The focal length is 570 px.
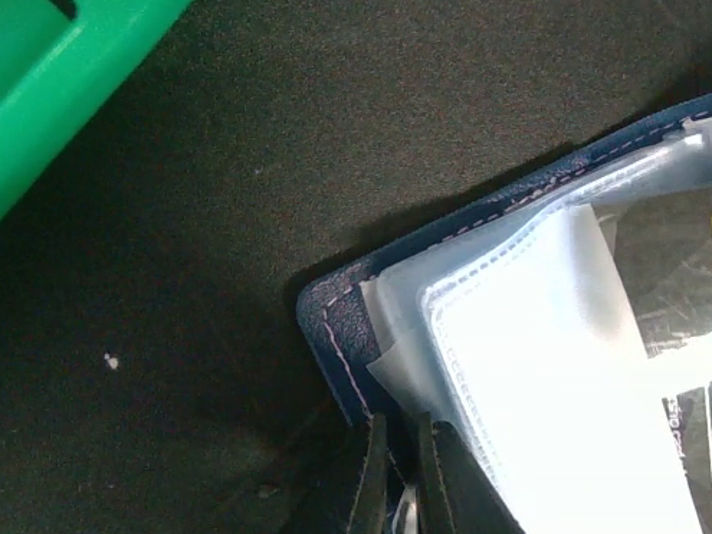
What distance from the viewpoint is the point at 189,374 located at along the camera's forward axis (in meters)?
0.09

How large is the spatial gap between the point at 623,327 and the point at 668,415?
2.1 cm

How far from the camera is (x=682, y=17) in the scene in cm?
10.1

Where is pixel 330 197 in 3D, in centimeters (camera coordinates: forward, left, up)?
(9.0, 0.4, 1.1)

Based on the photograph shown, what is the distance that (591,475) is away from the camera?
0.10 metres

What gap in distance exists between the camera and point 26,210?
8.0cm

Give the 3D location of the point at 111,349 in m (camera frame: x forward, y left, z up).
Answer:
(0.086, 0.036, -0.012)

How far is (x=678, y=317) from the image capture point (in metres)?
0.10

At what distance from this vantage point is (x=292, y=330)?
0.09m

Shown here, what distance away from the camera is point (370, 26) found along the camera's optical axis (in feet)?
0.29

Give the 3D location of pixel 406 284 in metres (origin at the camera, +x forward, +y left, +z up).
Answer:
(0.090, -0.008, -0.003)

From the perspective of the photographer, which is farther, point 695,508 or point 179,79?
point 695,508

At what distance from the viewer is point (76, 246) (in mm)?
83

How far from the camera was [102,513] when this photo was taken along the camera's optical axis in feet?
0.29

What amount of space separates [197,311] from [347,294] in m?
0.02

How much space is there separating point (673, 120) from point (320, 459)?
88 millimetres

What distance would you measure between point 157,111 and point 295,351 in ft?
0.14

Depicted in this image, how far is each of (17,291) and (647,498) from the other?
112 millimetres

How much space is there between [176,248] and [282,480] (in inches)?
1.65
